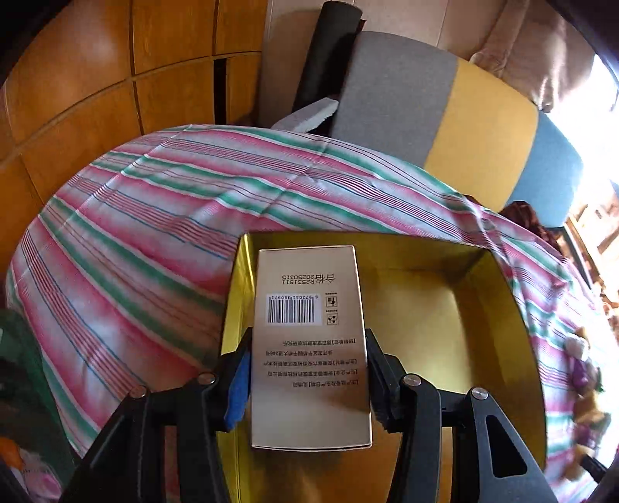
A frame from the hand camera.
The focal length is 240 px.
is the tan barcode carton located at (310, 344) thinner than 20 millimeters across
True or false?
False
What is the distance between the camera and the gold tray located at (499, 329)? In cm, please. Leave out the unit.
19.6
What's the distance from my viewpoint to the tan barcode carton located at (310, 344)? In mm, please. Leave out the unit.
98
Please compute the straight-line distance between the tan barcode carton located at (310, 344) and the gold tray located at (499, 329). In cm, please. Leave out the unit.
23.8
